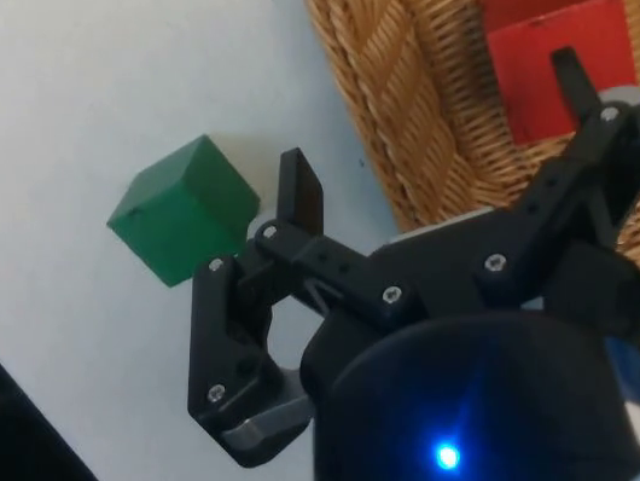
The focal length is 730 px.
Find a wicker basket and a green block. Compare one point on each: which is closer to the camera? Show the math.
Wicker basket: at (405, 93), depth ≈ 31.8 cm
Green block: at (179, 222), depth ≈ 35.7 cm
Compare the depths: 31.8 < 35.7
Closer: wicker basket
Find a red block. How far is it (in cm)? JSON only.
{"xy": [554, 35], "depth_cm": 26.3}
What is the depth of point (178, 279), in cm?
37.8
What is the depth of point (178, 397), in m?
0.50
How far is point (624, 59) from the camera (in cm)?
26.3
